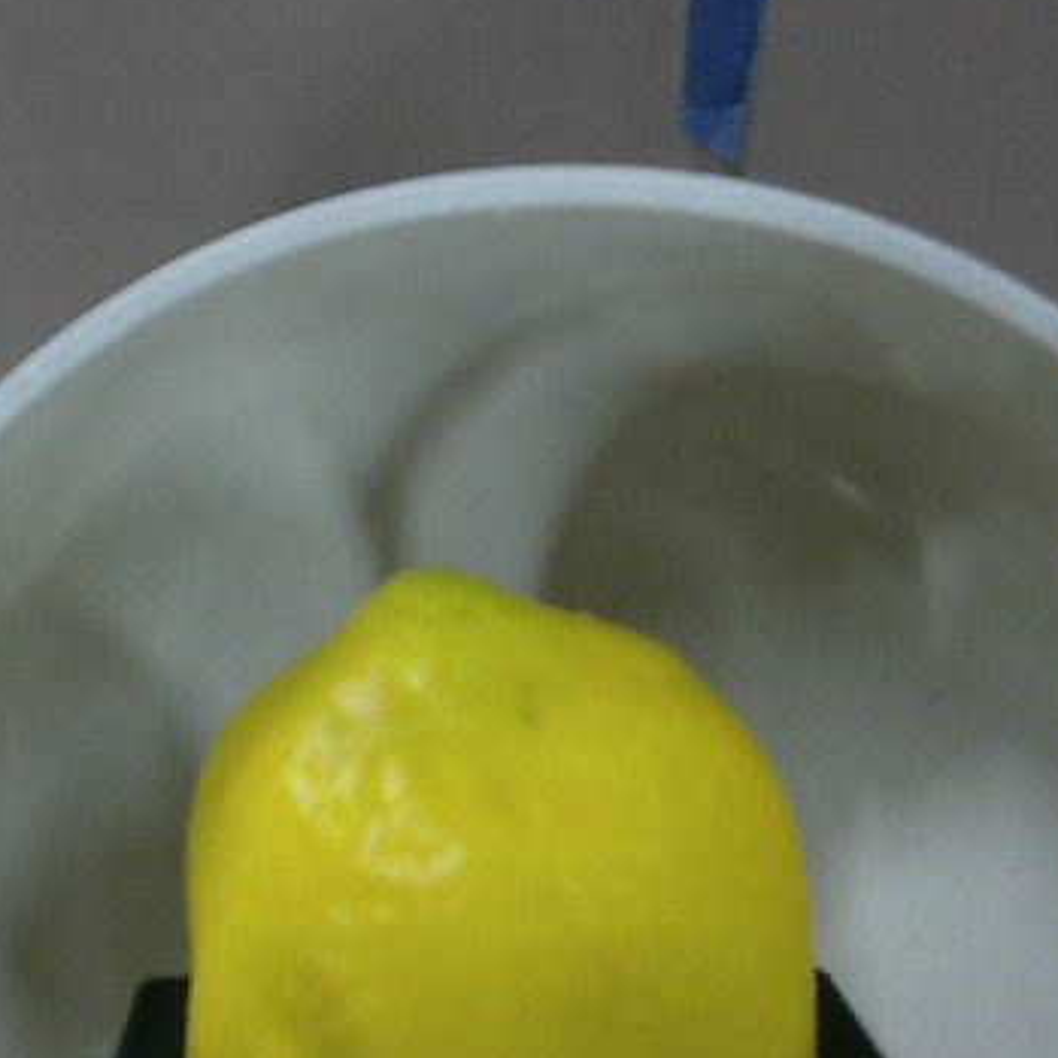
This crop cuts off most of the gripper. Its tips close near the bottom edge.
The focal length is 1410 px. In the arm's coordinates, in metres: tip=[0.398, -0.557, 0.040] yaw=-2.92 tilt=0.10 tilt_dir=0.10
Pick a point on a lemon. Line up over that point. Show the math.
Lemon: pixel (501, 1004)
Spot straight below the gripper: (488, 901)
Error right in the image ≈ 0.004 m
Error up in the image ≈ 0.024 m, ignoring height (the point only appears below the landing spot because of the viewpoint)
Image right, in the arm's axes = (cos(yaw), sin(yaw)) = (cos(-2.92), sin(-2.92)) = (-0.976, -0.220)
Image up, in the arm's axes = (-sin(yaw), cos(yaw)) = (0.220, -0.976)
Move = error right × image right + error up × image up = 0.004 × (-0.976, -0.220) + 0.024 × (0.220, -0.976) = (0.001, -0.024) m
Goal = tip + move = (0.398, -0.557) + (0.001, -0.024) = (0.399, -0.581) m
Length of the move = √(0.001² + (-0.024)²) = 0.024 m
Lined up before the move (within 0.02 m)? 0.024 ≥ 0.02, so no
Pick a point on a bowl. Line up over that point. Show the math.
Bowl: pixel (750, 422)
Spot straight below the gripper: (488, 901)
Error right in the image ≈ 0.035 m
Error up in the image ≈ 0.069 m
Image right, in the arm's axes = (cos(yaw), sin(yaw)) = (cos(-2.92), sin(-2.92)) = (-0.976, -0.220)
Image up, in the arm's axes = (-sin(yaw), cos(yaw)) = (0.220, -0.976)
Move = error right × image right + error up × image up = 0.035 × (-0.976, -0.220) + 0.069 × (0.220, -0.976) = (-0.019, -0.075) m
Goal = tip + move = (0.398, -0.557) + (-0.019, -0.075) = (0.379, -0.632) m
Length of the move = √((-0.019)² + (-0.075)²) = 0.077 m
Lined up before the move (within 0.02 m)? 0.077 ≥ 0.02, so no
